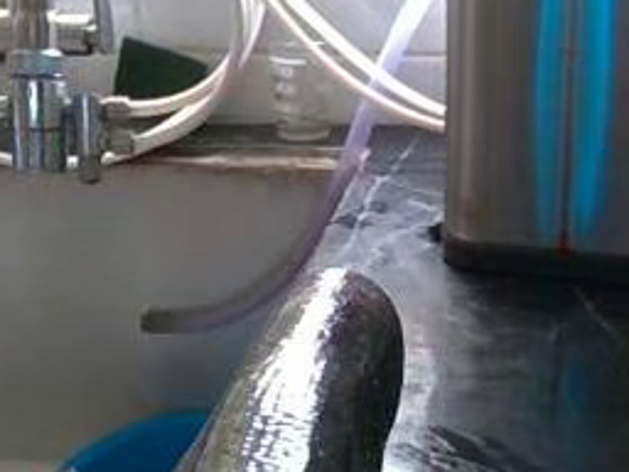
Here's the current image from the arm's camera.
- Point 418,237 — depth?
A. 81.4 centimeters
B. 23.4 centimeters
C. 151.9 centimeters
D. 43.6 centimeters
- D
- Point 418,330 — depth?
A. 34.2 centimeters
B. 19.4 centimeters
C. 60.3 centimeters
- A
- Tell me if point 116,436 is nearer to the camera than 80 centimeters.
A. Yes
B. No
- A
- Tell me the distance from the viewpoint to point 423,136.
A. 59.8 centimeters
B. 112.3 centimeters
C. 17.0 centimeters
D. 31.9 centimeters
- A
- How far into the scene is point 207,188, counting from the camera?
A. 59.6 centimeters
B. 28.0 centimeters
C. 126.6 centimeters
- A
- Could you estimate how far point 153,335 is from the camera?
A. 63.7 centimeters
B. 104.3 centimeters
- A
